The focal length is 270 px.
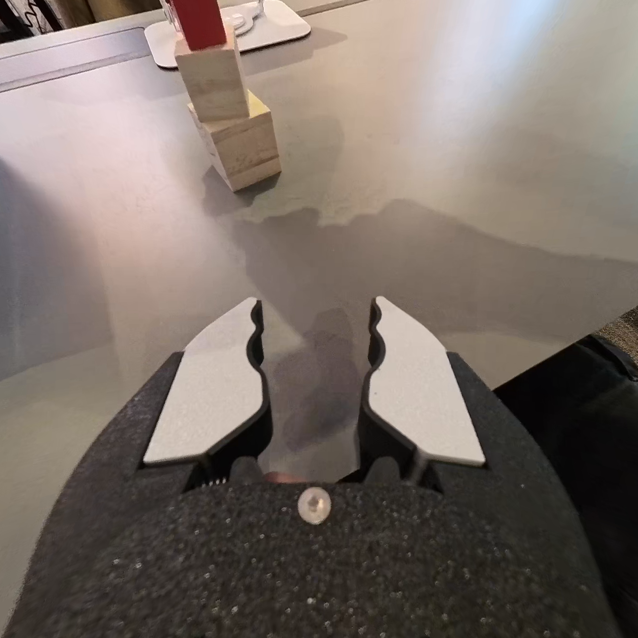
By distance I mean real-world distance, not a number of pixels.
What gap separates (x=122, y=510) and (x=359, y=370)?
0.417 feet

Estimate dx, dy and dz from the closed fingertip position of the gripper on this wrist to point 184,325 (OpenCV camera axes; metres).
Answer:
(-0.090, 0.014, 0.039)

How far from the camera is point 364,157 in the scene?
256 mm

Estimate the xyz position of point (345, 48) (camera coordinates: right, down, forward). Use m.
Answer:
(0.036, -0.368, 0.364)

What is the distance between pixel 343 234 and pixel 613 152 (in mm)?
261

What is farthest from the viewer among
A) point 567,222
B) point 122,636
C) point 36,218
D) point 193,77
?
point 36,218

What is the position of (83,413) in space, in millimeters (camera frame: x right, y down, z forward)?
(-139, 56, 158)

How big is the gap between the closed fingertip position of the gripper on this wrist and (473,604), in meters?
0.119

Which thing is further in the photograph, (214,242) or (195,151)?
(195,151)

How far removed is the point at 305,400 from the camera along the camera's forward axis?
0.511ft

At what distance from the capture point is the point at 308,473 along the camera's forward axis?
13.9 centimetres

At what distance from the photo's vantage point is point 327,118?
0.946 feet

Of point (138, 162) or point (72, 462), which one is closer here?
point (72, 462)

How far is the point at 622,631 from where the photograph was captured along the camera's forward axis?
0.192 metres

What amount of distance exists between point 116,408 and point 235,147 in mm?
204

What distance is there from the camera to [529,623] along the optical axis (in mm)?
37

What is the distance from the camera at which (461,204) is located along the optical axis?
0.222 meters

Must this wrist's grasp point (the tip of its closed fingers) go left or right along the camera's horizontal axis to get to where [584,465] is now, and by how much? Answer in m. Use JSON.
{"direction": "right", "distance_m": 0.247}

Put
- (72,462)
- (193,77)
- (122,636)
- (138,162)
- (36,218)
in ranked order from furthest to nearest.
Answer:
(138,162)
(36,218)
(193,77)
(72,462)
(122,636)

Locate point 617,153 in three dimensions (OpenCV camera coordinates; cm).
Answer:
(26.9, -14.9, 24.1)

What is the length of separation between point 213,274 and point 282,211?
0.079m

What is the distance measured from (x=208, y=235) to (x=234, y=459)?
19.7cm

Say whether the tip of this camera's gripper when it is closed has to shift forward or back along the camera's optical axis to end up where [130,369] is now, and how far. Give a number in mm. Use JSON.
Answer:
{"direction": "forward", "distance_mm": 26}

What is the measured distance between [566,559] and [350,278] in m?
0.165

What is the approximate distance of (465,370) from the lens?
0.273 ft

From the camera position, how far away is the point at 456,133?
0.267 meters

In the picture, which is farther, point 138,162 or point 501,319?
point 138,162
